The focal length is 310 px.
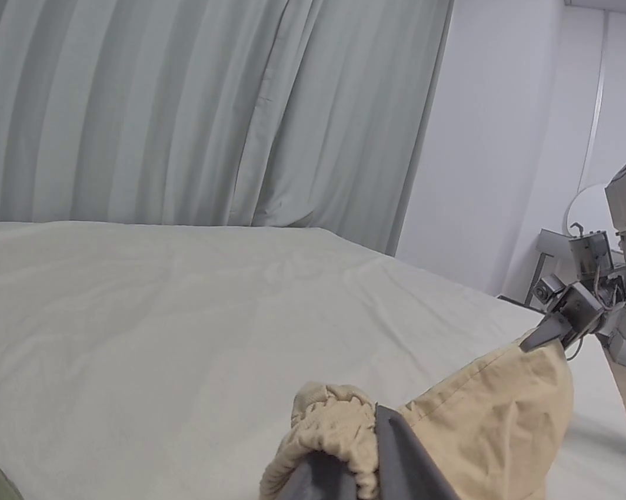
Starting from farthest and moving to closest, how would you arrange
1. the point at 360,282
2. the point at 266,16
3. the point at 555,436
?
the point at 266,16
the point at 360,282
the point at 555,436

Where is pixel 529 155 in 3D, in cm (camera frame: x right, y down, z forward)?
(149.8, -67.8, 175.5)

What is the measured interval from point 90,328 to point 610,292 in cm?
73.5

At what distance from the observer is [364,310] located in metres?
0.694

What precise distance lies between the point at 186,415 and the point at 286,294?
411 mm

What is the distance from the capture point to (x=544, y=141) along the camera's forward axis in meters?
2.033

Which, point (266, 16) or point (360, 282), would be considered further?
point (266, 16)

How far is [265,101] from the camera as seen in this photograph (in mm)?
1212

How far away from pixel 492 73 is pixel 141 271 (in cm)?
232.5

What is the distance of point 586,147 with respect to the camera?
1.818 metres

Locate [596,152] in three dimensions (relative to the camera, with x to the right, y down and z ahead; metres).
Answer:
(2.278, -0.826, 1.768)

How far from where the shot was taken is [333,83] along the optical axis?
4.660 feet

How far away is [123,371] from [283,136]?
1.253 m

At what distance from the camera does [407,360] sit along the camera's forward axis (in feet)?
1.642

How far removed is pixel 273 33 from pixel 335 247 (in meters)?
0.966

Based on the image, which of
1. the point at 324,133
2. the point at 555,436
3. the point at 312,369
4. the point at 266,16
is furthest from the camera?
the point at 324,133

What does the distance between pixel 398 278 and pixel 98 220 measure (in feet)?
3.495

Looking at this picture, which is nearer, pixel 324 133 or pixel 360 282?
pixel 360 282

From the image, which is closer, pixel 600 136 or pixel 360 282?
pixel 360 282

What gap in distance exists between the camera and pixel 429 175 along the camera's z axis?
205.2 cm

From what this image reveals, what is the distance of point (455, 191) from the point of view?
1951 millimetres

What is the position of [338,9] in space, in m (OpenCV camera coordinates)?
(0.087, -1.180, 1.256)

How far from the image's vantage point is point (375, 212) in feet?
6.587
